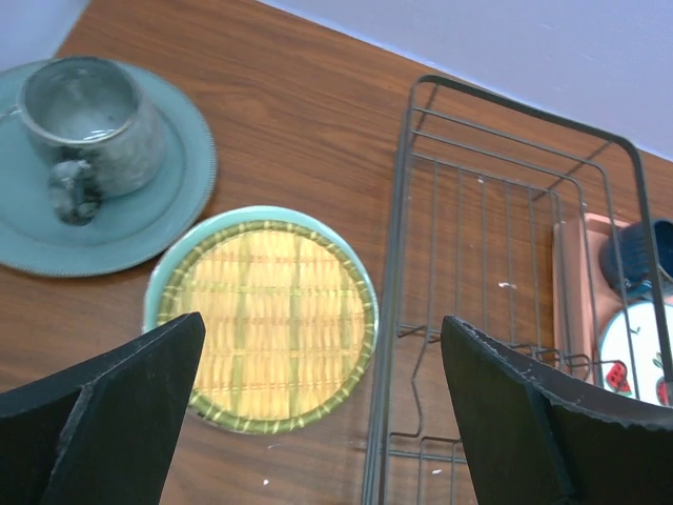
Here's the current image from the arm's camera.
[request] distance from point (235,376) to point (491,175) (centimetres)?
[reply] 37.5
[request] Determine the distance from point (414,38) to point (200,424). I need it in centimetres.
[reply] 49.2
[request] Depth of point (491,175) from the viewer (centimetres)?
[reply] 50.2
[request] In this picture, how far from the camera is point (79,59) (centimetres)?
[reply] 30.8
